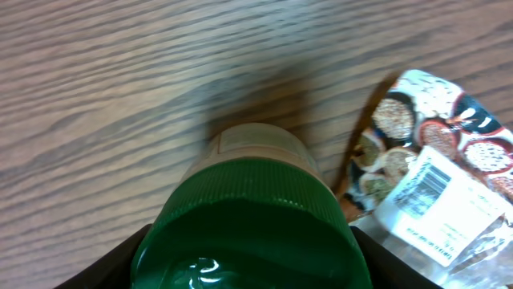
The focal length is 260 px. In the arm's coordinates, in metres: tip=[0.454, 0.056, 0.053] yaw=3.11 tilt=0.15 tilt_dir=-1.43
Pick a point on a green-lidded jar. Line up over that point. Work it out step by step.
Green-lidded jar: at (250, 231)
Where the gripper would land: (257, 177)
Offset right in the image ≈ 0.000 m
Offset up in the image ≈ 0.021 m (as if seen from straight overhead; perspective puts the point's pixel below the landing spot)
Image right, in the arm's axes = (cos(yaw), sin(yaw)) = (cos(3.11), sin(3.11)) = (-1.000, 0.032)
Image up, in the arm's axes = (-sin(yaw), cos(yaw)) = (-0.032, -1.000)
Move = offset right × image right + offset up × image up = 0.000 × (-1.000, 0.032) + 0.021 × (-0.032, -1.000) = (-0.001, -0.021) m
Goal = tip + move = (0.454, 0.056) + (-0.001, -0.021) = (0.453, 0.035) m
Distance to move = √((-0.001)² + (-0.021)²) = 0.021 m
Lined up to begin with (within 0.02 m)? 0.021 ≥ 0.02, so no
